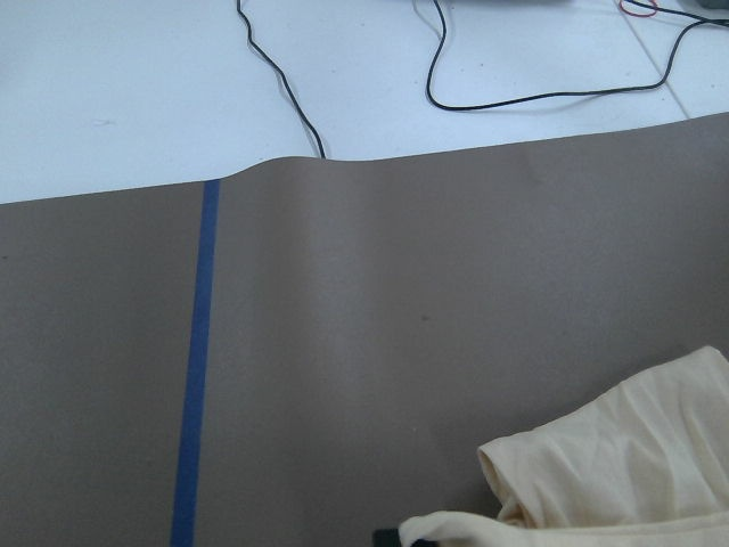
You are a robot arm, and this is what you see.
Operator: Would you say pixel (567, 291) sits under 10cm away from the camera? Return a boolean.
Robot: false
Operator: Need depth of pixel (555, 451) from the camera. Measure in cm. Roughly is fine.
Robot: 21cm
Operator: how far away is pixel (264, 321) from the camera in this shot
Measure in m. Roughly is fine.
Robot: 0.28m
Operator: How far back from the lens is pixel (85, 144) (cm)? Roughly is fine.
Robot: 52cm
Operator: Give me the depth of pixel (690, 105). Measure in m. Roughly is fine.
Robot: 0.51m
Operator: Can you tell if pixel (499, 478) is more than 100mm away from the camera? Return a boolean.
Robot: true
